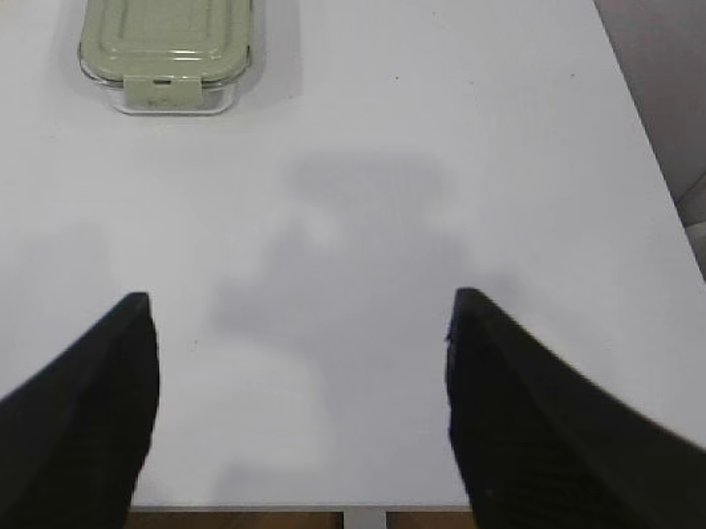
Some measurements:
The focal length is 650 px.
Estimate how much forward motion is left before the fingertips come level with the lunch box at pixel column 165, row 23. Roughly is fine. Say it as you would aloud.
thirty-three centimetres
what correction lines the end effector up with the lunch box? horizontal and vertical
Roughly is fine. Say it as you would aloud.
left by eight centimetres, up by zero centimetres
